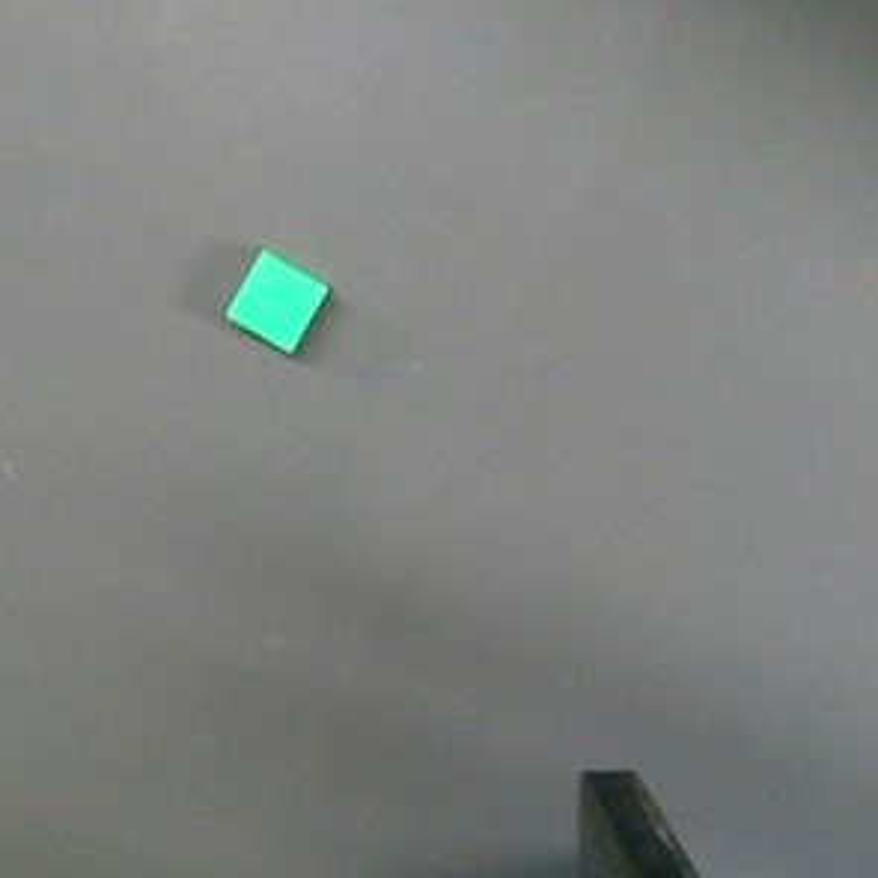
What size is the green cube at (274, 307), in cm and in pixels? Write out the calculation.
Physical size ~ 3.8 cm
Opposite edges: (259, 335), (297, 268)
Apparent size = sqrt((297 - 259)**2 + (335 - 268)**2) = 77 px
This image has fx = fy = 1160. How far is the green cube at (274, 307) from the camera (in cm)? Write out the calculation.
Distance = focal length * physical size / apparent size = 1160 * 3.8 / 77 = 57.2 cm
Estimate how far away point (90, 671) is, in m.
0.607
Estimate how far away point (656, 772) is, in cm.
61.5
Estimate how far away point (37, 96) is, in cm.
55.4
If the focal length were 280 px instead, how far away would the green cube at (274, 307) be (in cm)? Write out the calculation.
Distance = focal length * physical size / apparent size = 280 * 3.8 / 77 = 13.8 cm
